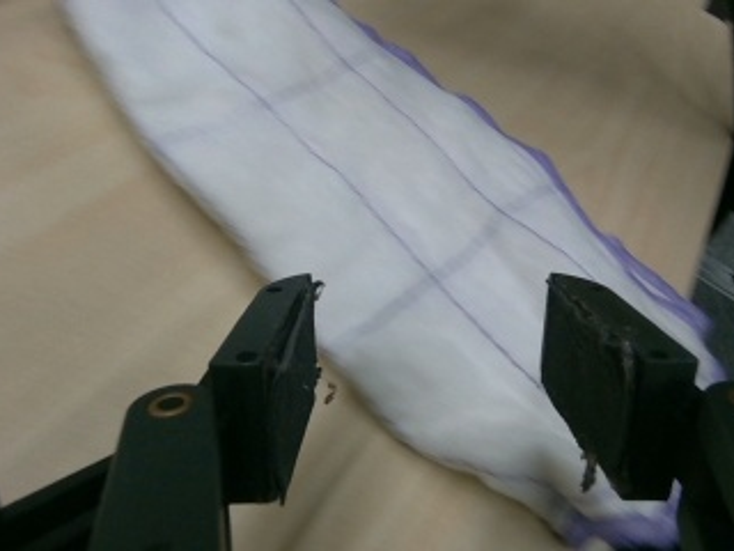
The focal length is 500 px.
Need depth of the spot at pixel (x=650, y=396) from the camera. Tell me briefly.
That's 6.4 centimetres.
From this vantage point, how far off is the spot at pixel (x=207, y=499)? Tell me briefly.
5.2 centimetres from the camera.
how far the spot at pixel (x=207, y=499) from the spot at pixel (x=629, y=226)
Tell me briefly.
I get 23.1 centimetres.
what is distance of the spot at pixel (x=375, y=467) to the camera
Tell me briefly.
Roughly 14.9 centimetres.
Can you tell how far the spot at pixel (x=95, y=478) is from the camera? Tell me briefly.
6.4 centimetres.
How far back is the spot at pixel (x=629, y=226) relative to the spot at pixel (x=647, y=451), as seen by the camera? Tell me briefly.
by 16.3 centimetres
